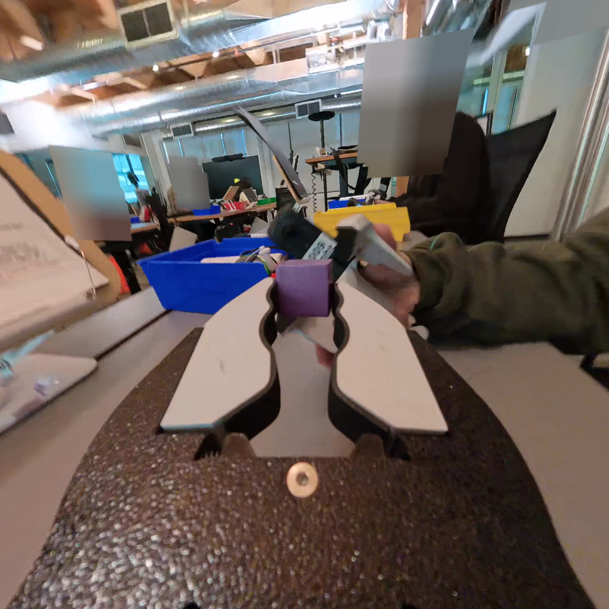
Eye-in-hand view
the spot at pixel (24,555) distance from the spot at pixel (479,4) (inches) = 198.7
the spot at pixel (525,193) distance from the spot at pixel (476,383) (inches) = 166.8
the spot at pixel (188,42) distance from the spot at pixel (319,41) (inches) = 96.2
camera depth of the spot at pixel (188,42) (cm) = 297.7
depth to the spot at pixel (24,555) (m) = 0.163
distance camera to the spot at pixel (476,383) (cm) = 25.1
